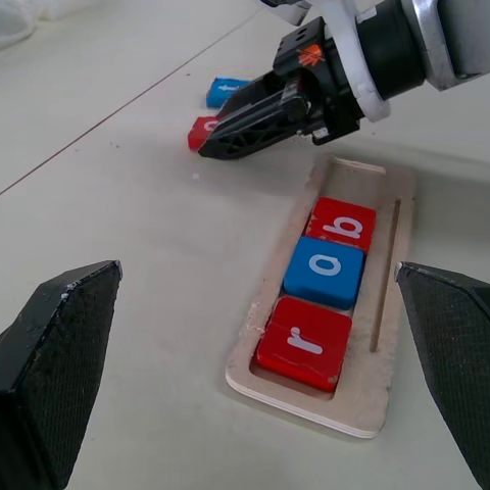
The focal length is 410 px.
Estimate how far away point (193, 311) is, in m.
0.185
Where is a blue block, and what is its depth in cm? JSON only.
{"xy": [323, 275], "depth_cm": 18.7}
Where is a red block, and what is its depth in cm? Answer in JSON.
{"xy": [302, 346], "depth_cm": 16.0}
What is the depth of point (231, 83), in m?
0.319
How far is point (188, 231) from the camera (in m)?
0.222
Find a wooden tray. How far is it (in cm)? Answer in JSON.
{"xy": [355, 410], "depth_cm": 14.9}
